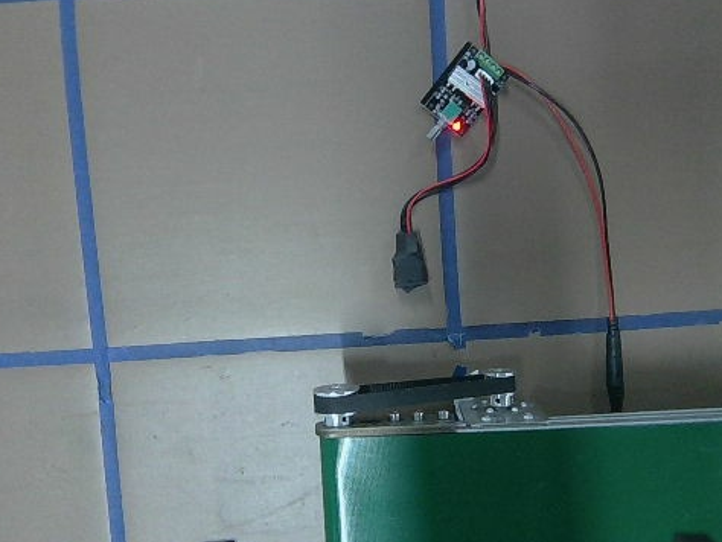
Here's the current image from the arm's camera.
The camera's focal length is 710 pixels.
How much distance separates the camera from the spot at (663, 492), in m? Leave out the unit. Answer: 0.394
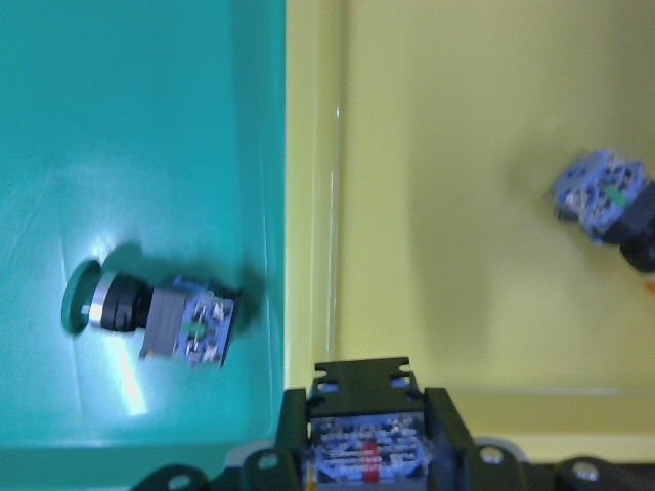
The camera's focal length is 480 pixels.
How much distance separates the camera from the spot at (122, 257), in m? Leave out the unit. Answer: 0.247
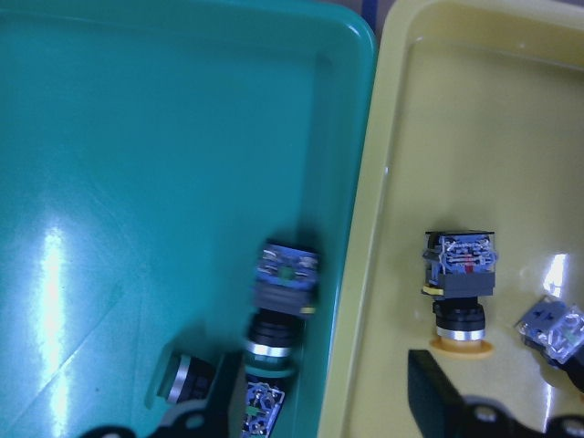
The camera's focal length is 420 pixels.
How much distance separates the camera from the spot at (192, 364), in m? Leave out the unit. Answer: 0.247
